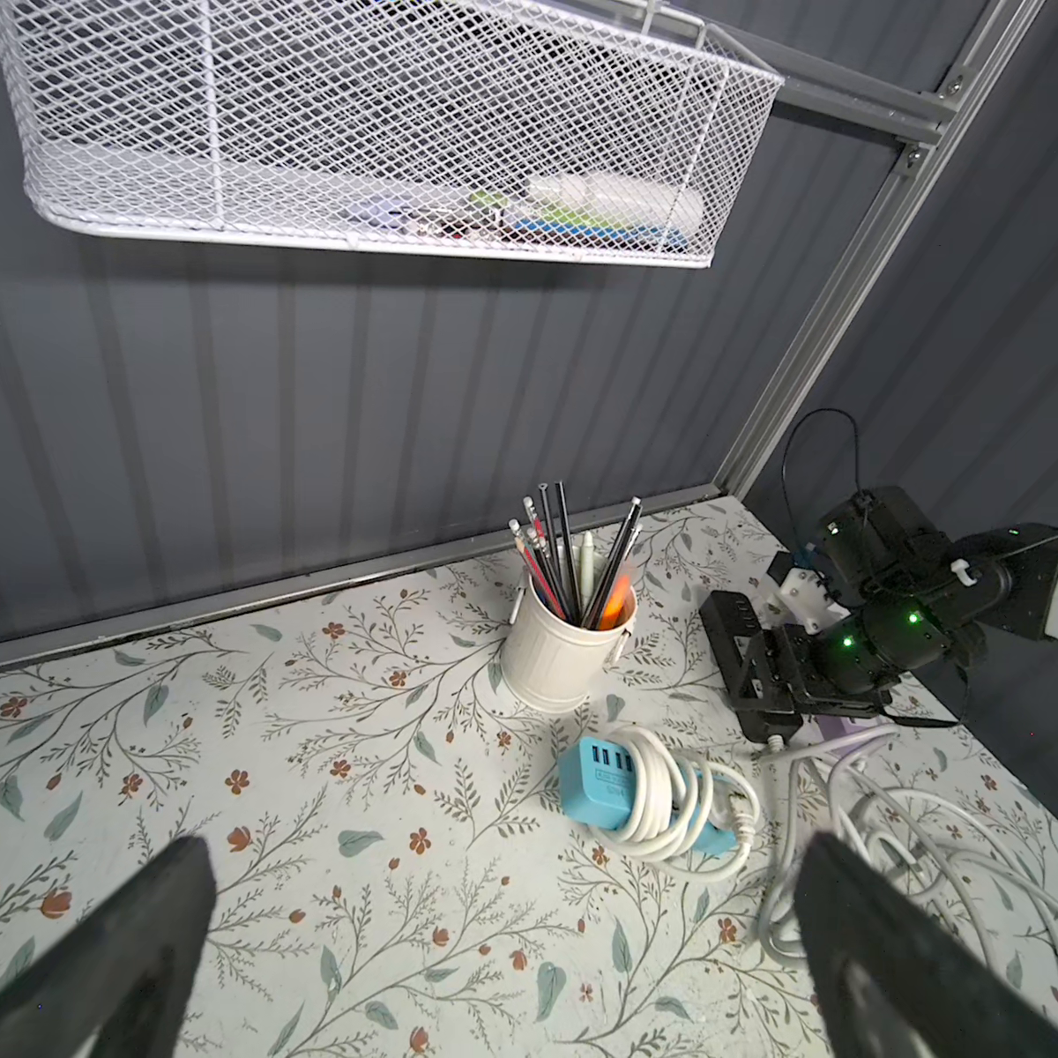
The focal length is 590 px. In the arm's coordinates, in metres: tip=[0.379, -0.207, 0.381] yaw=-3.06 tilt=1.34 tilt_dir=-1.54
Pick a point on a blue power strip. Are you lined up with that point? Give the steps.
Blue power strip: pixel (599, 780)
Where the gripper would land if it went straight down: below the image
Gap right in the image ≈ 0.137 m
Gap up in the image ≈ 0.183 m
Image right, in the arm's axes = (cos(yaw), sin(yaw)) = (cos(-3.06), sin(-3.06)) = (-0.997, -0.082)
Image up, in the arm's axes = (-sin(yaw), cos(yaw)) = (0.082, -0.997)
Move = gap right × image right + gap up × image up = 0.137 × (-0.997, -0.082) + 0.183 × (0.082, -0.997) = (-0.122, -0.194) m
Target = tip + move = (0.379, -0.207) + (-0.122, -0.194) = (0.257, -0.401) m
Length of the move = √((-0.122)² + (-0.194)²) = 0.229 m
Lined up (within 0.02 m)? 0.229 ≥ 0.02, so no
